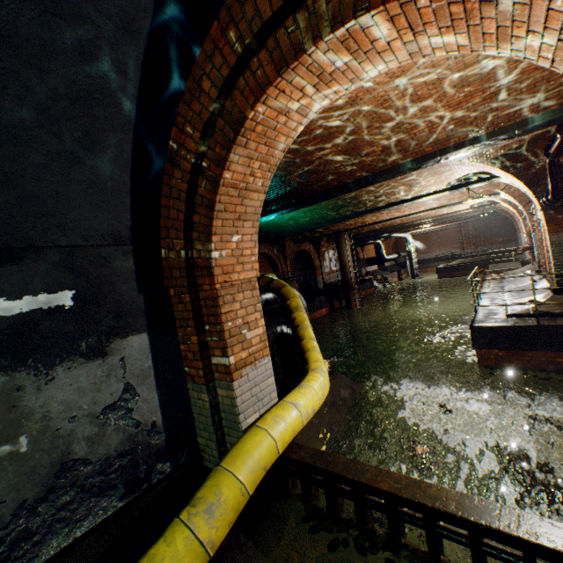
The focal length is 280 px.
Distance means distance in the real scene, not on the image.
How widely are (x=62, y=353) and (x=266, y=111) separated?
2774mm

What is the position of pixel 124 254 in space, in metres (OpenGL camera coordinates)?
(-1.62, 0.28, -2.90)

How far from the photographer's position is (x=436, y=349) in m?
20.9

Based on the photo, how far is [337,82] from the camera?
7.91 ft

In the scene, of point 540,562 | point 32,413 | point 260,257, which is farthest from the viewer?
point 260,257

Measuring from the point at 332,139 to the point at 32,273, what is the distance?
4.97m

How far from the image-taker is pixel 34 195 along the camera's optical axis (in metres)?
2.26

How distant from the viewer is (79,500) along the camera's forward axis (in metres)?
2.48

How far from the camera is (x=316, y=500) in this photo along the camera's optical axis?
302 cm

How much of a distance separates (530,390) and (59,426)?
1021cm

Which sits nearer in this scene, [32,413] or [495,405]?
[32,413]

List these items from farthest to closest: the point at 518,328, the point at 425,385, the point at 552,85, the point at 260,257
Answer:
the point at 260,257 > the point at 425,385 > the point at 518,328 > the point at 552,85

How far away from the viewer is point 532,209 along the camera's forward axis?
468 inches

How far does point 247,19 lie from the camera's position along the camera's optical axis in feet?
6.88

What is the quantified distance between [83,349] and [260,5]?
3.16 m

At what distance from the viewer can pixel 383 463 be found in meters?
3.68

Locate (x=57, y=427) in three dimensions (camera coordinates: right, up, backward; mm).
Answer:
(-1920, -1249, -2414)

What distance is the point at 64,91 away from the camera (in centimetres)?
208

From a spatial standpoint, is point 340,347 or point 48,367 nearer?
point 48,367

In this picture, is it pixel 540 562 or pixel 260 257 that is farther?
pixel 260 257

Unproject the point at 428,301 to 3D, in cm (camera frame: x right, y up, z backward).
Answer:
(2036, -274, -3891)

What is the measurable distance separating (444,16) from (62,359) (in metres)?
3.79

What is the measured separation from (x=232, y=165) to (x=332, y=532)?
3547 millimetres
